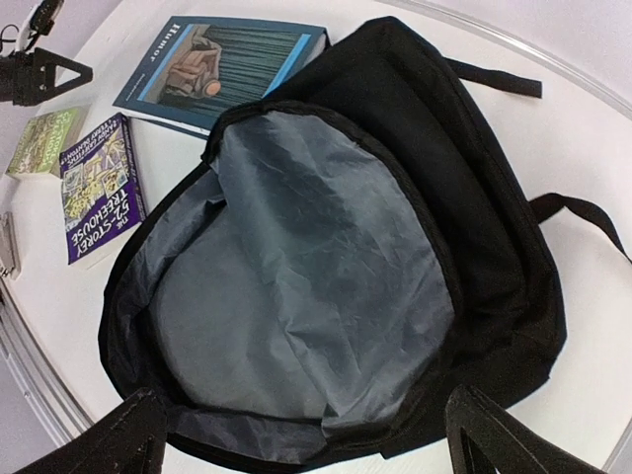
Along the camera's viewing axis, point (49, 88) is twenty-eight centimetres out.
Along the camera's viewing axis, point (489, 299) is twenty-two centimetres out.
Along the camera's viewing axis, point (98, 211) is thirty-nine centimetres out.
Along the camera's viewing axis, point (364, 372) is twenty-four centimetres out.
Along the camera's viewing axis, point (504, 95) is thirty-two centimetres out.
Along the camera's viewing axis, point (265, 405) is twenty-nine centimetres out.
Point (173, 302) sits thirty-three centimetres from the camera.
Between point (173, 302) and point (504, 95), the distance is forty-three centimetres.
